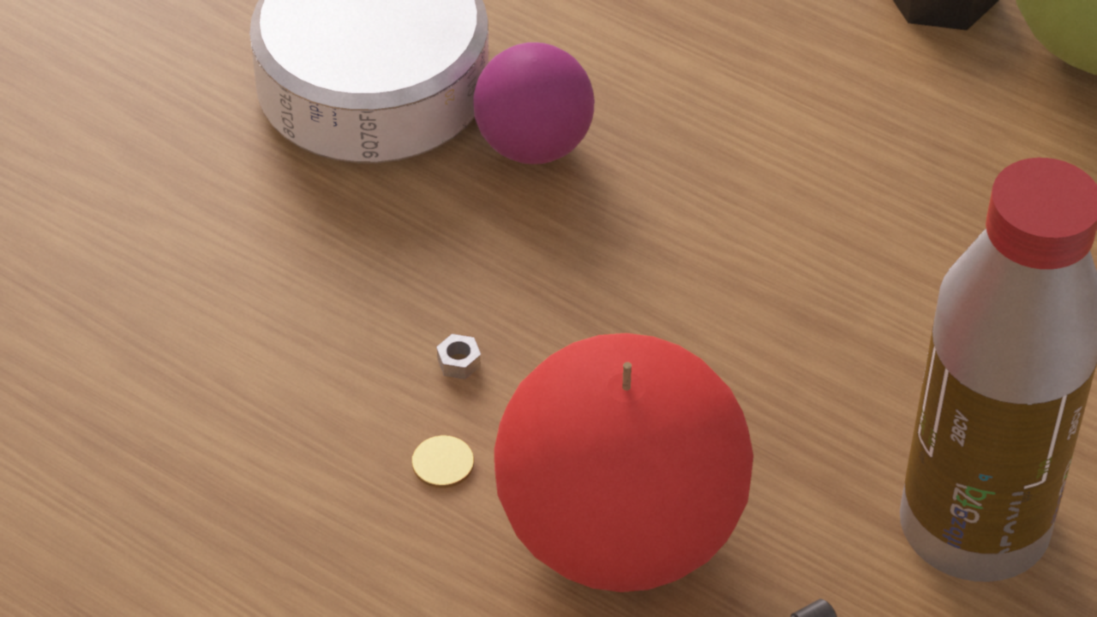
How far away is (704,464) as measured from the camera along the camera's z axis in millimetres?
745

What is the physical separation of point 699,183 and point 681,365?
0.156 metres

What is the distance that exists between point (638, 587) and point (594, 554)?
0.023 metres

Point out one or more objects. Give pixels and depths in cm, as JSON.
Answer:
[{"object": "bottle", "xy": [1006, 378], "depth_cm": 71.8}, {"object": "can", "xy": [368, 73], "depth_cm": 88.9}]

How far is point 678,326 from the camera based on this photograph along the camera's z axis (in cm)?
86.0

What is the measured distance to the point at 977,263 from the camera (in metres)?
0.712

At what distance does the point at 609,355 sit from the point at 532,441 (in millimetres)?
35

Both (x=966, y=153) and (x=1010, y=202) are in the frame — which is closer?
(x=1010, y=202)

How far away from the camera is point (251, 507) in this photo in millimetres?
810

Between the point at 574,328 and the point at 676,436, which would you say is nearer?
the point at 676,436

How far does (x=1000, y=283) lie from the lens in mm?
705

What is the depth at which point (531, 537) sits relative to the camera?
2.491 feet

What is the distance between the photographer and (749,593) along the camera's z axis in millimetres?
789

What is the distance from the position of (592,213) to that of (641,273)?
0.032 m

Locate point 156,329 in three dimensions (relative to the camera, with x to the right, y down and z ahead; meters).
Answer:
(-0.132, 0.007, 0.858)

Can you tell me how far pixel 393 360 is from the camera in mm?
850

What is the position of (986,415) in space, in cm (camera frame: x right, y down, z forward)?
(12.6, 3.1, 73.2)
